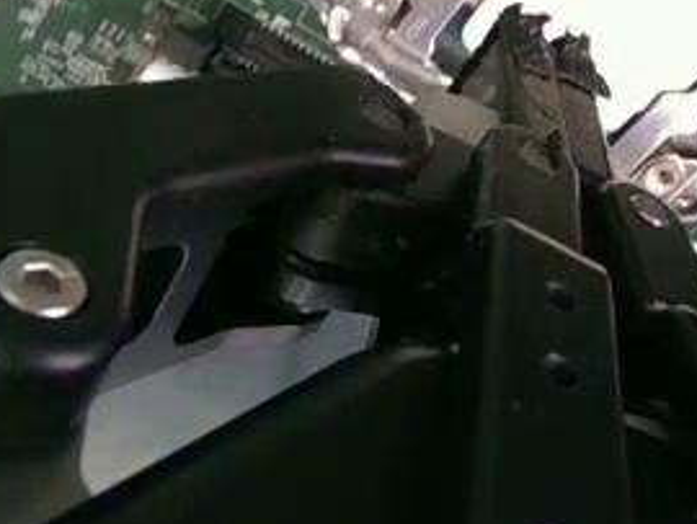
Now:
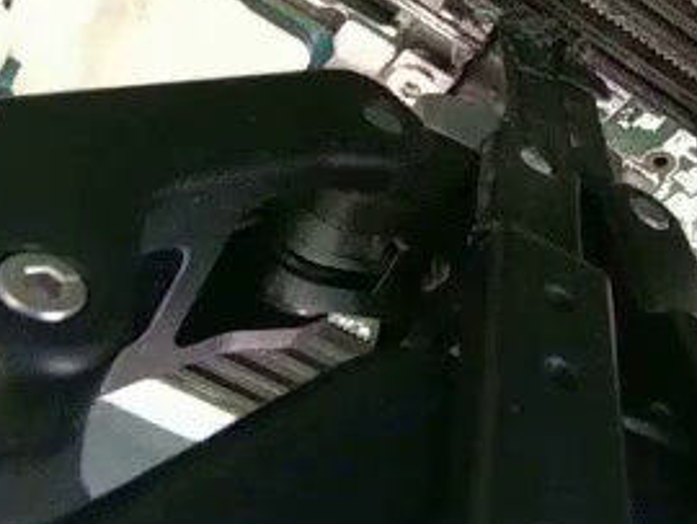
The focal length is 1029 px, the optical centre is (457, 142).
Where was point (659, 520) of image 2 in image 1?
on the gripper
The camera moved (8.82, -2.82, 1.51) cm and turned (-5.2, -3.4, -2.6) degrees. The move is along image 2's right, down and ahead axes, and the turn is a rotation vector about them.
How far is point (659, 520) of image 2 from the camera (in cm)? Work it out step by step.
In image 1: it moves with the camera, so can't triangulate
Depth by eye ≈ 8.1 cm
